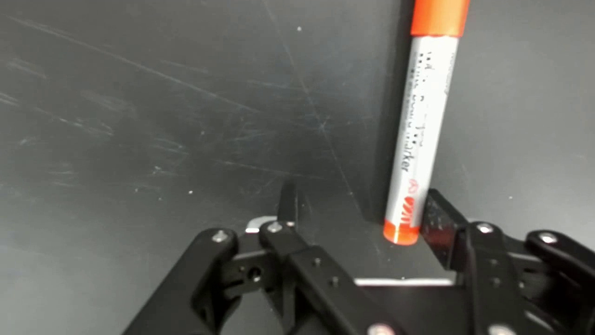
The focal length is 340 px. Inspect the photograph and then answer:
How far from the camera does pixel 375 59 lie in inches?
5.70

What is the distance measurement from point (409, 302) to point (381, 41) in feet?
0.34

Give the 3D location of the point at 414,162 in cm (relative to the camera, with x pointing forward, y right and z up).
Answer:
(14.7, 5.0, 0.3)

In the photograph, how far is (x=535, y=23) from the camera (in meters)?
0.14

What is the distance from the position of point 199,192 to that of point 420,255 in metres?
0.12

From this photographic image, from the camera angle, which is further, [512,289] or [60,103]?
[60,103]

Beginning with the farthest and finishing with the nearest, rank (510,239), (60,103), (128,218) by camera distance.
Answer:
(128,218), (60,103), (510,239)

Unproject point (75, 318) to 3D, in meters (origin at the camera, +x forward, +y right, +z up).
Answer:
(0.189, -0.124, -0.082)

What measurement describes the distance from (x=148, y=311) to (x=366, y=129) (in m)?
0.11

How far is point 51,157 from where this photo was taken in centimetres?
15.6

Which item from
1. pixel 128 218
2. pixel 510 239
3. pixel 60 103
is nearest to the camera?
pixel 510 239

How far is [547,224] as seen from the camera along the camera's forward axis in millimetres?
177

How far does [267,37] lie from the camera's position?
0.461ft

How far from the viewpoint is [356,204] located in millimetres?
169

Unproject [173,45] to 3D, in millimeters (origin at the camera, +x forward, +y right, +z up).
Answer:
(141, -52, 51)

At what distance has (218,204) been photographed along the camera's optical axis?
16.7 centimetres

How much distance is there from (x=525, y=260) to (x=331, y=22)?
11.3cm

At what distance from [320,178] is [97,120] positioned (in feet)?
0.34

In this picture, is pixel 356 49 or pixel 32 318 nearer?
pixel 356 49

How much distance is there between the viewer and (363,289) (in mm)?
91

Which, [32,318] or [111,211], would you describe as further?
[32,318]

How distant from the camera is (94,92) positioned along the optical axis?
0.15m
